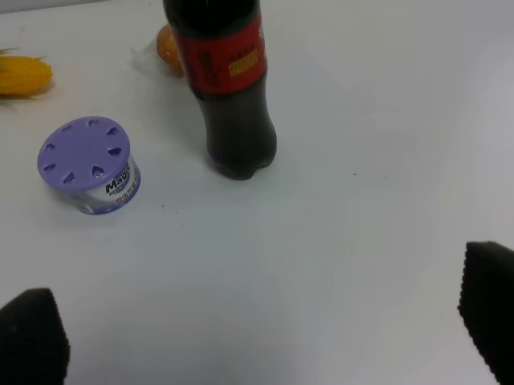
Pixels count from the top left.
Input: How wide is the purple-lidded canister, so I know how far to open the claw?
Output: 7.2 cm.
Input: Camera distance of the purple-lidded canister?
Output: 41.4 cm.
